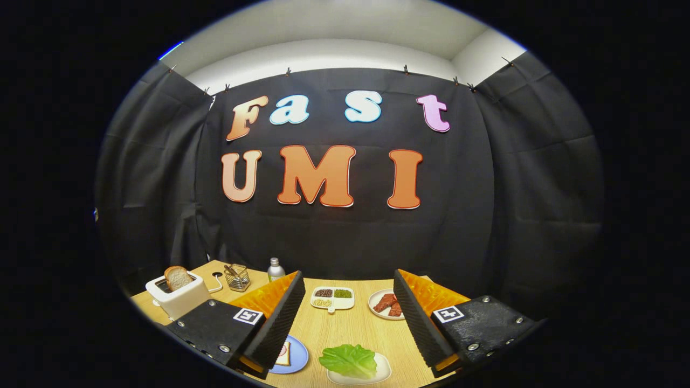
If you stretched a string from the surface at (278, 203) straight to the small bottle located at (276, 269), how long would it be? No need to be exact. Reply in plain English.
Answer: The small bottle located at (276, 269) lies at a distance from the surface at (278, 203) of about 383 mm.
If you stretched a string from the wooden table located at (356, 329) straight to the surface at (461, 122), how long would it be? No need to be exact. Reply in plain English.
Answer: The surface at (461, 122) lies at a distance from the wooden table located at (356, 329) of about 1128 mm.
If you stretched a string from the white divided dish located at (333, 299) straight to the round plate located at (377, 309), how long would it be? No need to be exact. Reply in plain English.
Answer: The round plate located at (377, 309) lies at a distance from the white divided dish located at (333, 299) of about 157 mm.
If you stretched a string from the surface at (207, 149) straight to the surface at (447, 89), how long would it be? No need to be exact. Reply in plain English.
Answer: The surface at (447, 89) lies at a distance from the surface at (207, 149) of about 1518 mm.
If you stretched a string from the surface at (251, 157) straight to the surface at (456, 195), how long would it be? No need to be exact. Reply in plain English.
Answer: The surface at (456, 195) lies at a distance from the surface at (251, 157) of about 1038 mm.
